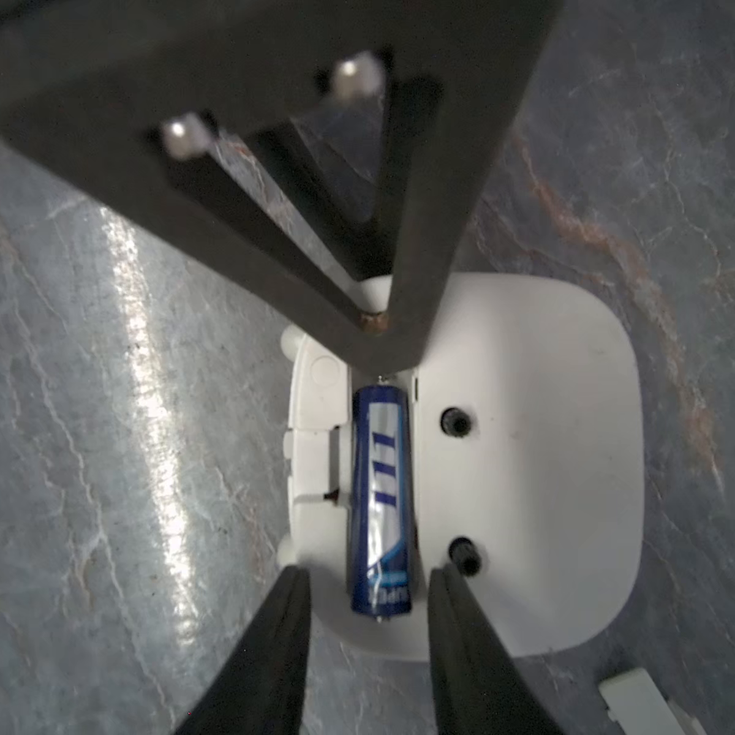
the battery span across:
14 mm.
